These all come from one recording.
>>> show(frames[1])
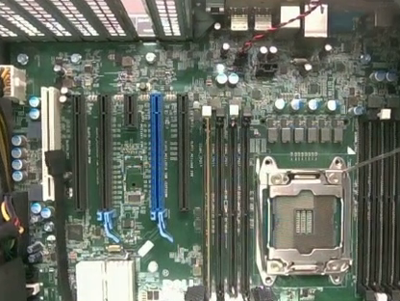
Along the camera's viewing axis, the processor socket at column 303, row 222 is 29.8 cm out.
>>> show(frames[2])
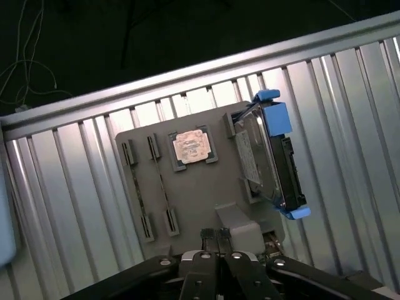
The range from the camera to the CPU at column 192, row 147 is 34.7 cm.
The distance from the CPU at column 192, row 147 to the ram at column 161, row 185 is 7.2 cm.
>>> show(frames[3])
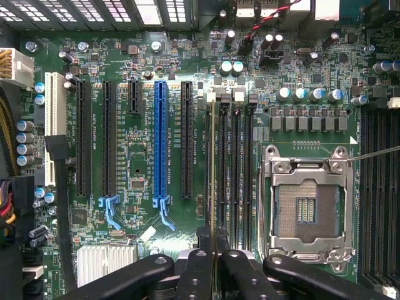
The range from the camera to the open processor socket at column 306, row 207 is 19.6 cm.
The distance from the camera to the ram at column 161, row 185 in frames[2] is 35.7 cm.
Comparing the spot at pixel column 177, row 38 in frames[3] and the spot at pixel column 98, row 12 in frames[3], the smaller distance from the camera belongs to the spot at pixel column 98, row 12 in frames[3].
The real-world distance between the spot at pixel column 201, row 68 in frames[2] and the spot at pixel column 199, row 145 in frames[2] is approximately 11.9 cm.
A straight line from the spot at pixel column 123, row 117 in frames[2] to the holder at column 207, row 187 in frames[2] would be 16.3 cm long.
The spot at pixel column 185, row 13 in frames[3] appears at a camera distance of 17.3 cm.
